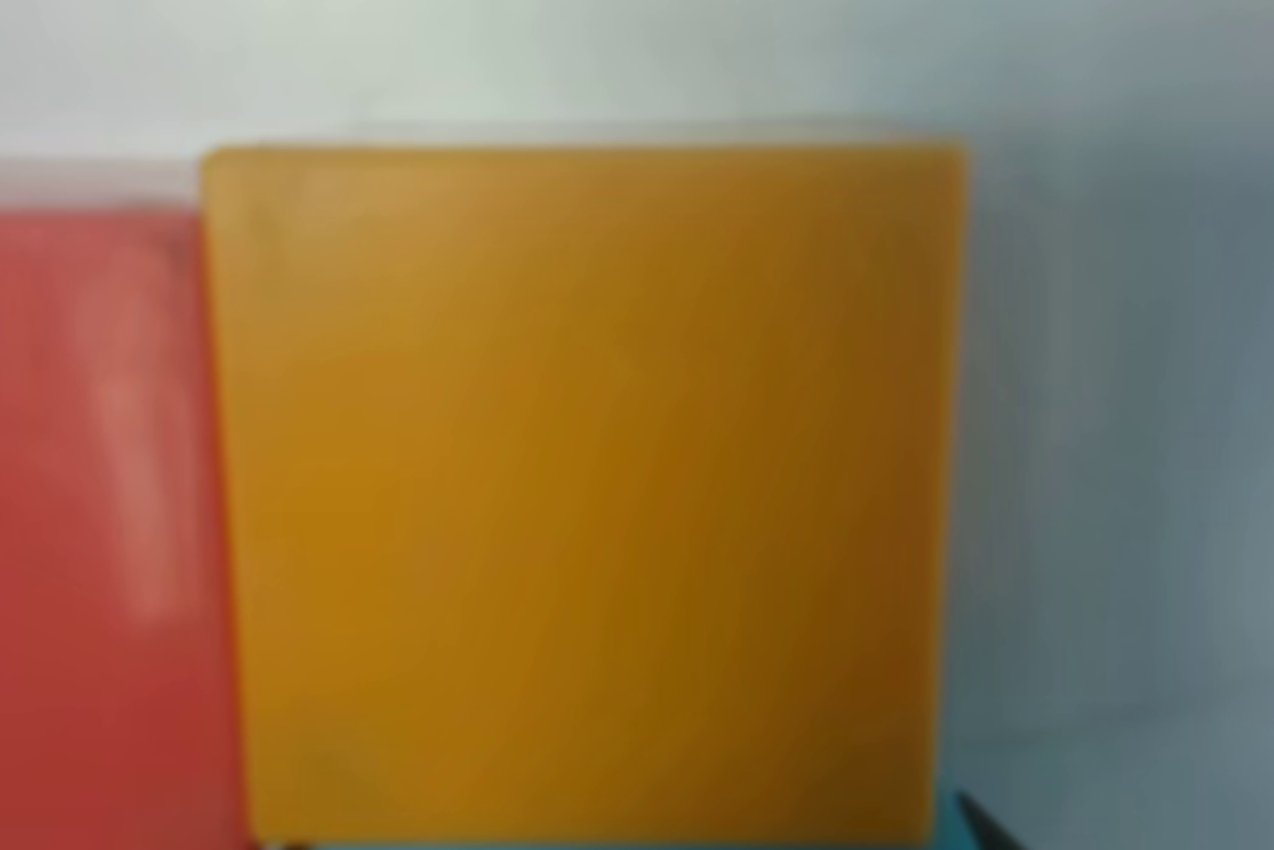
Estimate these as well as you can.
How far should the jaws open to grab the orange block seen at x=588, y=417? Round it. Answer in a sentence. To grasp the orange block seen at x=588, y=417, the gripper must open about 4 centimetres.
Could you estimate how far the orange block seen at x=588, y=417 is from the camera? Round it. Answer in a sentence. Looking through the camera, the orange block seen at x=588, y=417 is about 8 centimetres away.
